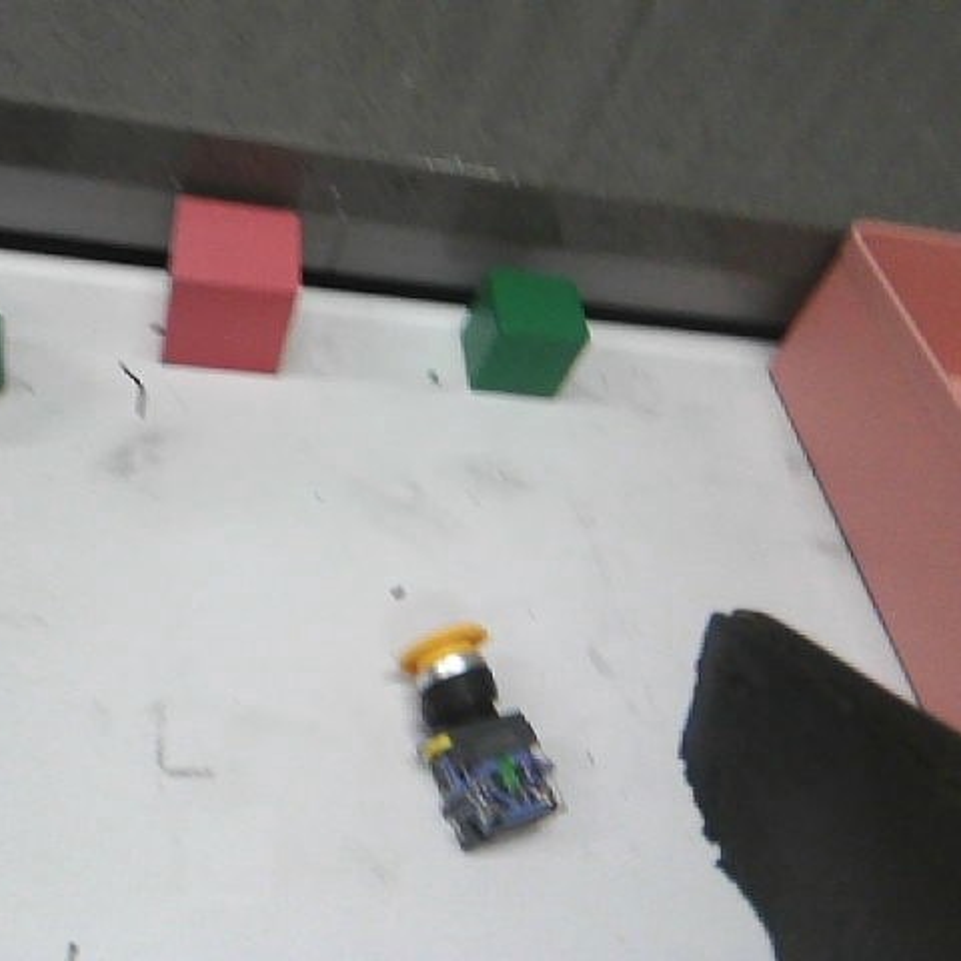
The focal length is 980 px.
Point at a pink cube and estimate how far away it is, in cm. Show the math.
Pixel: (235, 251)
Opposite edges: (224, 366), (242, 205)
Span in the image = √((242 − 224)² + (366 − 205)²) = 162 px
Actual span ≈ 7.9 cm
Distance = focal length × actual span ÷ span in the image = 980 × 7.9 ÷ 162 = 47.8 cm
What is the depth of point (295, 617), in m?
0.408
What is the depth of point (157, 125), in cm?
45.5
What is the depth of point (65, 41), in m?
0.480
